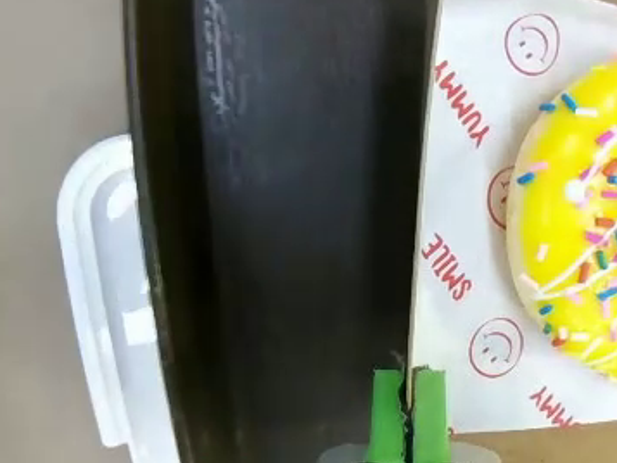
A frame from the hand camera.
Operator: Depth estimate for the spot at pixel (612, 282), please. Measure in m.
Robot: About 0.171 m
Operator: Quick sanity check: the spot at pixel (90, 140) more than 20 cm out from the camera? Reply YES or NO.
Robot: YES
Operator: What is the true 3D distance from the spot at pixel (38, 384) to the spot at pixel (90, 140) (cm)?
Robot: About 15.6 cm
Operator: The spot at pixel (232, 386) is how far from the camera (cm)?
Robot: About 18.6 cm
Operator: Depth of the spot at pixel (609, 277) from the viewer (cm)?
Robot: About 17.1 cm
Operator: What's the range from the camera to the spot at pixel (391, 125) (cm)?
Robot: About 18.3 cm
